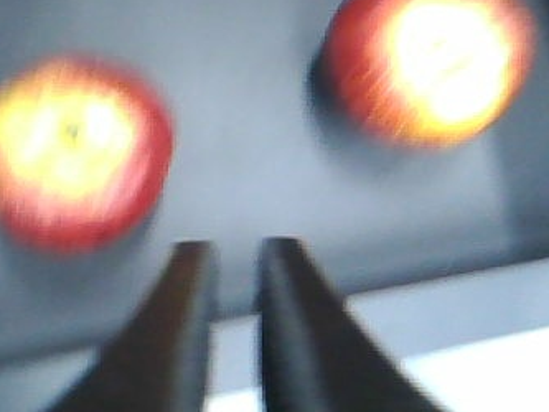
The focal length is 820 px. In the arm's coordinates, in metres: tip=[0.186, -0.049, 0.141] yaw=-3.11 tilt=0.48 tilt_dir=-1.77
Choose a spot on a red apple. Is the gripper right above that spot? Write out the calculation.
Red apple: at (76, 134)
Where the gripper would land: (162, 220)
Offset right in the picture ~ -0.033 m
Offset up in the picture ~ 0.031 m
Picture right, in the arm's axes = (cos(yaw), sin(yaw)) = (cos(-3.11), sin(-3.11)) = (-1.000, -0.032)
Picture up, in the arm's axes = (-sin(yaw), cos(yaw)) = (0.032, -1.000)
Move = offset right * picture right + offset up * picture up = -0.033 * (-1.000, -0.032) + 0.031 * (0.032, -1.000) = (0.034, -0.030) m
Target = tip + move = (0.186, -0.049) + (0.034, -0.030) = (0.220, -0.079) m
Distance to move = sqrt(0.034**2 + (-0.030)**2) = 0.045 m
Lined up (within 0.02 m)? 0.045 >= 0.02, so no
